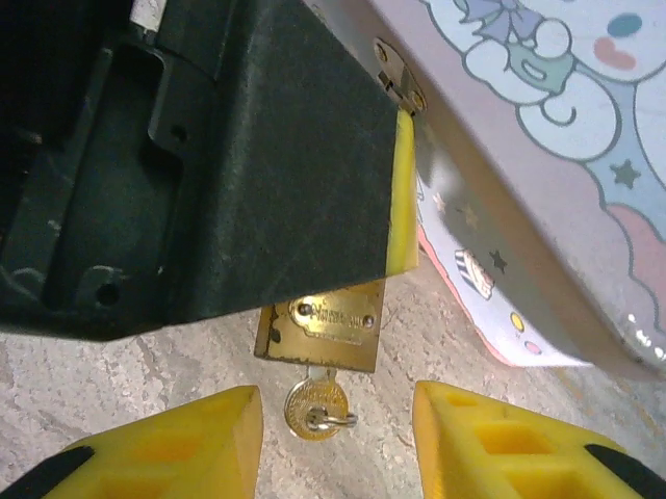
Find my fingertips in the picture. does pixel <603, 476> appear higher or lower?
Pixel <603, 476> is lower in the picture.
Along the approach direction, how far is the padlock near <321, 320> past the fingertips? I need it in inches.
Roughly 0.3 in ahead of the tips.
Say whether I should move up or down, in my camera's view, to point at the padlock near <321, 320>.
Head up to aim at the padlock near <321, 320>.
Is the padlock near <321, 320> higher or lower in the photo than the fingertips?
In the photo, the padlock near <321, 320> appears higher than the fingertips.
